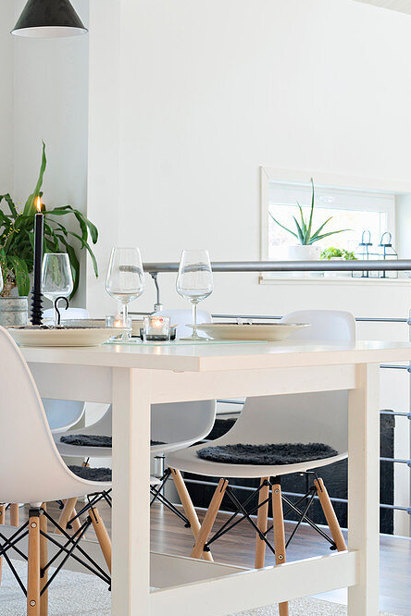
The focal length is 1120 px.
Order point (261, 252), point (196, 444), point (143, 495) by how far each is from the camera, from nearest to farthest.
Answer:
1. point (143, 495)
2. point (196, 444)
3. point (261, 252)

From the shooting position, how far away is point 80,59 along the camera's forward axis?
4876mm

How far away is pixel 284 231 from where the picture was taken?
6.16m

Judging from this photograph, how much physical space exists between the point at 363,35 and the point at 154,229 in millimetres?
2069

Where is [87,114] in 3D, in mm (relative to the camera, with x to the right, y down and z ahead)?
(-515, -845, 4863)

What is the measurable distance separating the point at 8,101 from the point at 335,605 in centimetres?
301

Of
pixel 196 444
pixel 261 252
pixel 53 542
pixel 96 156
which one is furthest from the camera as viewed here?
pixel 261 252

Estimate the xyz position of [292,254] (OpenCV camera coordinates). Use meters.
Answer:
(0.48, -0.29, 6.12)

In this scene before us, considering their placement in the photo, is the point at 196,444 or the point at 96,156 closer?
the point at 196,444

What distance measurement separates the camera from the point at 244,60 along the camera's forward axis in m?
5.75

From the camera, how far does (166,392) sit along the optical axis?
228 centimetres

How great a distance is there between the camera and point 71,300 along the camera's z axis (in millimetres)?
5025

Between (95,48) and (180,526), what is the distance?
2.10 meters

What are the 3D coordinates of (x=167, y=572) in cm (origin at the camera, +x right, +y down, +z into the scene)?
(-9, 60, 258)

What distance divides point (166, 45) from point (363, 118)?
1.62m

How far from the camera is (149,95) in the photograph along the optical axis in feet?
17.2

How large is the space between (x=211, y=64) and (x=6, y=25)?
1044 millimetres

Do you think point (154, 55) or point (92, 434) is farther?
point (154, 55)

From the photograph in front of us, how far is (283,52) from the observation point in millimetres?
5967

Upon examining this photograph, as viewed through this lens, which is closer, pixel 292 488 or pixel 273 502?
pixel 273 502

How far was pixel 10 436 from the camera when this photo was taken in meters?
2.31

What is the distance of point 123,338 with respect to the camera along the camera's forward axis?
277 cm

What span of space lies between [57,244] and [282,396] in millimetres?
1820
